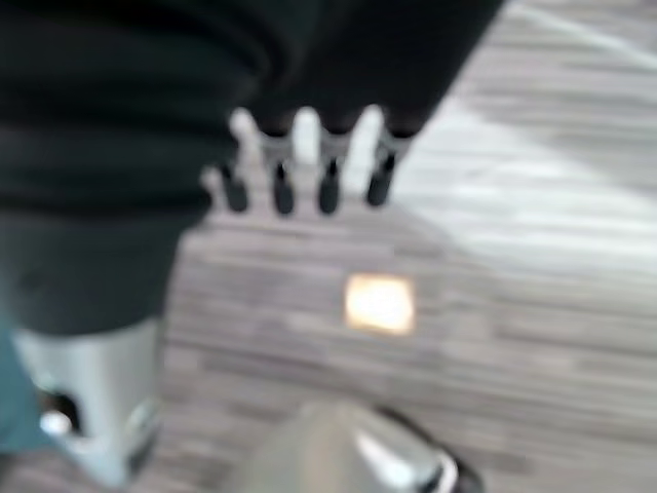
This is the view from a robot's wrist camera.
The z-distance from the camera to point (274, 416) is 559mm.
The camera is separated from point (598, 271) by 530mm.
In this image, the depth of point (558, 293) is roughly 532mm.
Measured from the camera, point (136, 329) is 77mm away.
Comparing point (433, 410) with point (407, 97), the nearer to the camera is point (407, 97).
